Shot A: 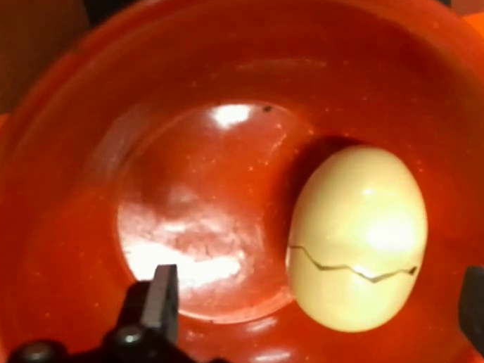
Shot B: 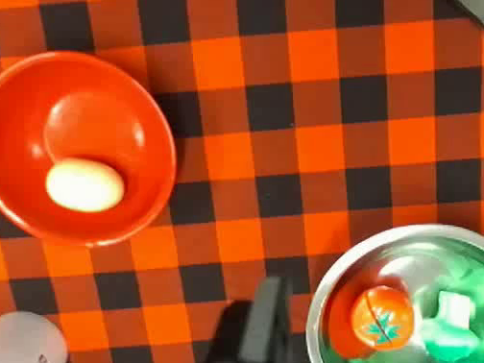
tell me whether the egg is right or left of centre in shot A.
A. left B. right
B
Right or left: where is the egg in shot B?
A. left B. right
A
